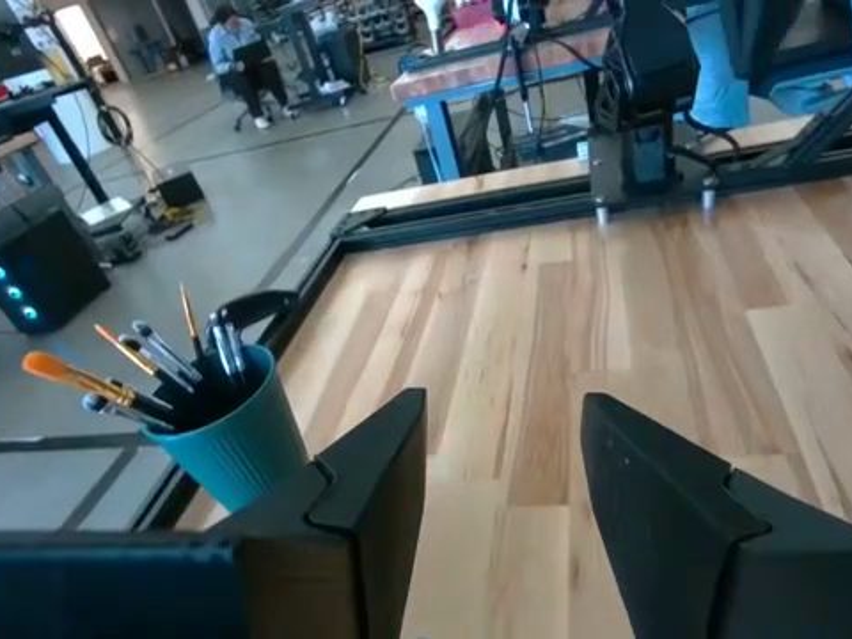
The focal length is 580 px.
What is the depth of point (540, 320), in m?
0.497
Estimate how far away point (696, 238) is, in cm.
54.3
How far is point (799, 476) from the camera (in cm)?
31.5
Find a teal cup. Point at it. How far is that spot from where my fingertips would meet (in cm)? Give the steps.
Where the fingertips would meet: at (516, 424), depth: about 11.0 cm
Teal cup: at (240, 451), depth: about 32.6 cm
Ahead = object depth - fingertip depth = 32.6 - 11.0 = 21.6 cm
Right of the fingertips: about -13.7 cm
Down from the fingertips: about 5.3 cm
Total distance = sqrt(ahead^2 + right^2 + down^2) = sqrt(21.6^2 + (-13.7)^2 + 5.3^2) = 26.1 cm
